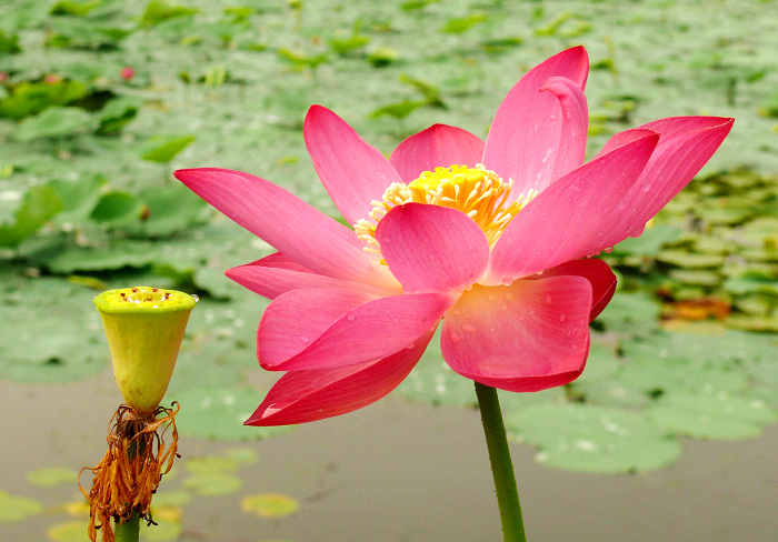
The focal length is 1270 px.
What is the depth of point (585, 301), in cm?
50.6
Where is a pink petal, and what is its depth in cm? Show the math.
Location: (287, 223)
Edge pixels: (178, 170), (394, 281)
Apparent size = √((394 − 178)² + (281 − 170)²) = 243 px
Real size ≈ 10.9 cm
Distance = focal length × real size ÷ apparent size = 1270 × 10.9 ÷ 243 = 57.0 cm
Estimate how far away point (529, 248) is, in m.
0.53
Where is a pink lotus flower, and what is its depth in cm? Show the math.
Location: (451, 247)
Edge pixels: (260, 322), (731, 122)
Apparent size = √((731 − 260)² + (322 − 122)²) = 512 px
Real size ≈ 21.8 cm
Distance = focal length × real size ÷ apparent size = 1270 × 21.8 ÷ 512 = 54.1 cm
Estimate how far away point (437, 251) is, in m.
0.54
